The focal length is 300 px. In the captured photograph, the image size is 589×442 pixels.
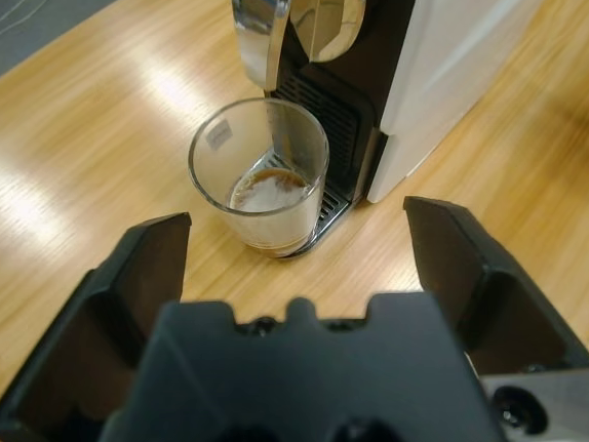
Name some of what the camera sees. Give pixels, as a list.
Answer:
- small clear glass [261, 185]

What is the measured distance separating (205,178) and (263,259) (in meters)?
0.093

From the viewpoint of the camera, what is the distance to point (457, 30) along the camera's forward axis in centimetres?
12.7

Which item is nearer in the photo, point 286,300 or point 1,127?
point 286,300

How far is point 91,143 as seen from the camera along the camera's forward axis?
30.0 centimetres

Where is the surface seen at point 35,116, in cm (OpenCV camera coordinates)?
(-26.8, -10.8, 31.8)

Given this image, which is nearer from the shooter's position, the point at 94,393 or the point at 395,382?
the point at 395,382

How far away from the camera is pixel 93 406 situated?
6.7cm

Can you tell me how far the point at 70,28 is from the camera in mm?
1568

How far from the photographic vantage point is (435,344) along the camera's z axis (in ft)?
0.158

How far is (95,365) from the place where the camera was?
2.76 inches

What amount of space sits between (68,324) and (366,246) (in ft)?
0.688

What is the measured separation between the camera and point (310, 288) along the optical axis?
0.233m

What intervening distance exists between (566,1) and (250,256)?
473mm

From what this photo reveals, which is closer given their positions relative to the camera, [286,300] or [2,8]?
[286,300]

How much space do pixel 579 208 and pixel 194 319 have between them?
32.1 cm

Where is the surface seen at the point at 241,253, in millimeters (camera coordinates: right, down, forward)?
(-43, 27, 247)

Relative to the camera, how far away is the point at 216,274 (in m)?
0.241
